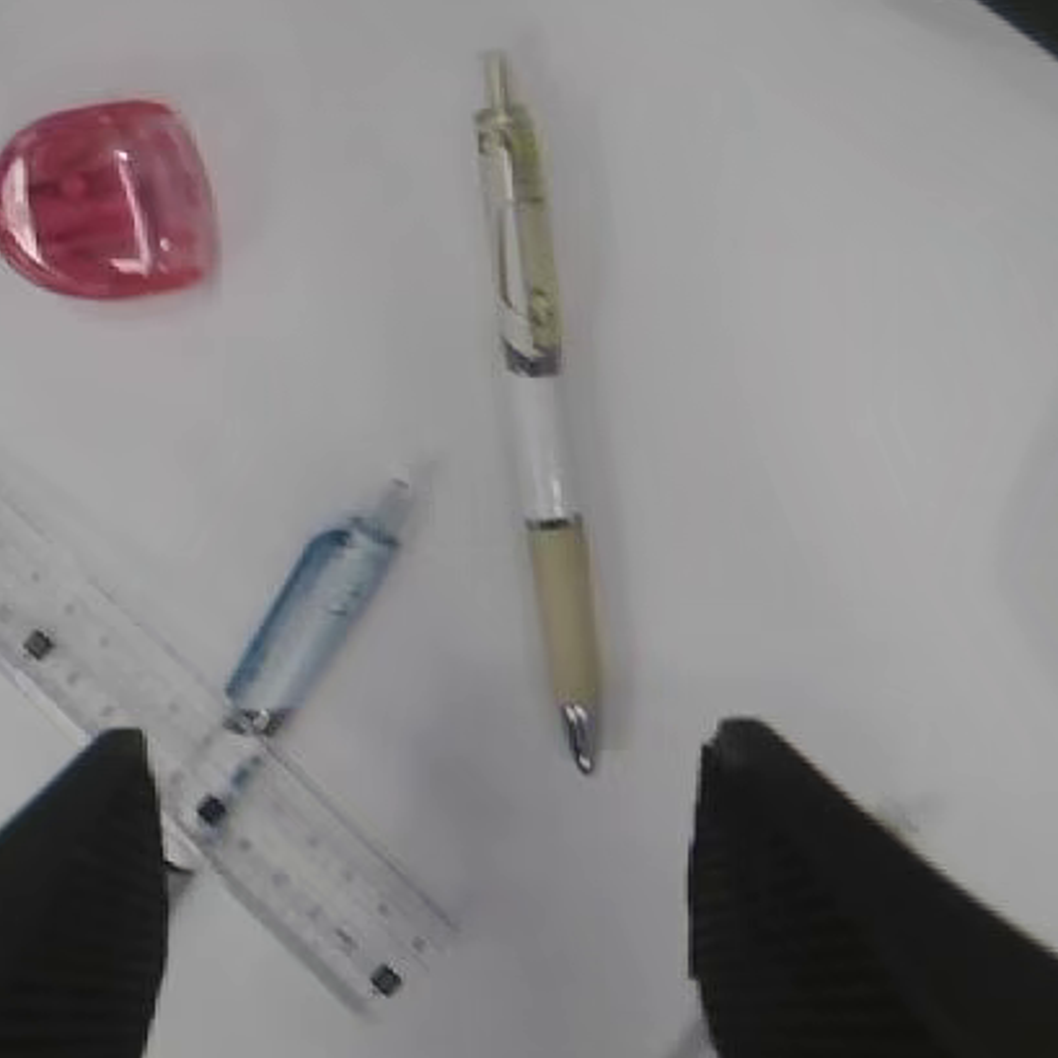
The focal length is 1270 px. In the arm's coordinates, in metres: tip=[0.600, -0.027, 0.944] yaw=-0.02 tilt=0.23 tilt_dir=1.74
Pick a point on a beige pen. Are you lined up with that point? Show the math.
Beige pen: pixel (539, 417)
Where the gripper would land: (440, 469)
Offset right in the image ≈ 0.021 m
Offset up in the image ≈ 0.012 m
Image right, in the arm's axes = (cos(yaw), sin(yaw)) = (cos(-0.02), sin(-0.02)) = (1.000, -0.020)
Image up, in the arm's axes = (-sin(yaw), cos(yaw)) = (0.020, 1.000)
Move = offset right × image right + offset up × image up = 0.021 × (1.000, -0.020) + 0.012 × (0.020, 1.000) = (0.021, 0.012) m
New position = tip + move = (0.600, -0.027) + (0.021, 0.012) = (0.621, -0.015) m
Distance to move = √(0.021² + 0.012²) = 0.024 m
Lined up (within 0.02 m)? 0.024 ≥ 0.02, so no
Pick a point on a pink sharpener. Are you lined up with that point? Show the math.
Pink sharpener: pixel (107, 200)
Where the gripper would land: (440, 469)
Offset right in the image ≈ -0.066 m
Offset up in the image ≈ 0.056 m
Image right, in the arm's axes = (cos(yaw), sin(yaw)) = (cos(-0.02), sin(-0.02)) = (1.000, -0.020)
Image up, in the arm's axes = (-sin(yaw), cos(yaw)) = (0.020, 1.000)
Move = offset right × image right + offset up × image up = -0.066 × (1.000, -0.020) + 0.056 × (0.020, 1.000) = (-0.065, 0.057) m
New position = tip + move = (0.600, -0.027) + (-0.065, 0.057) = (0.535, 0.030) m
Distance to move = √((-0.065)² + 0.057²) = 0.086 m
Lined up (within 0.02 m)? 0.086 ≥ 0.02, so no
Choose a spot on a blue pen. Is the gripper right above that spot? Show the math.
Blue pen: pixel (327, 619)
Where the gripper would land: (440, 469)
Offset right in the image ≈ -0.023 m
Offset up in the image ≈ -0.030 m
Image right, in the arm's axes = (cos(yaw), sin(yaw)) = (cos(-0.02), sin(-0.02)) = (1.000, -0.020)
Image up, in the arm's axes = (-sin(yaw), cos(yaw)) = (0.020, 1.000)
Move = offset right × image right + offset up × image up = -0.023 × (1.000, -0.020) + (-0.030) × (0.020, 1.000) = (-0.024, -0.030) m
New position = tip + move = (0.600, -0.027) + (-0.024, -0.030) = (0.576, -0.057) m
Distance to move = √((-0.024)² + (-0.030)²) = 0.038 m
Lined up (within 0.02 m)? 0.038 ≥ 0.02, so no
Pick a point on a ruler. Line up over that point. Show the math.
Ruler: pixel (130, 697)
Where the gripper would land: (440, 469)
Offset right in the image ≈ -0.068 m
Offset up in the image ≈ -0.050 m
Image right, in the arm's axes = (cos(yaw), sin(yaw)) = (cos(-0.02), sin(-0.02)) = (1.000, -0.020)
Image up, in the arm's axes = (-sin(yaw), cos(yaw)) = (0.020, 1.000)
Move = offset right × image right + offset up × image up = -0.068 × (1.000, -0.020) + (-0.050) × (0.020, 1.000) = (-0.069, -0.049) m
New position = tip + move = (0.600, -0.027) + (-0.069, -0.049) = (0.531, -0.076) m
Distance to move = √((-0.069)² + (-0.049)²) = 0.085 m
Lined up before moving (within 0.02 m)? 0.085 ≥ 0.02, so no
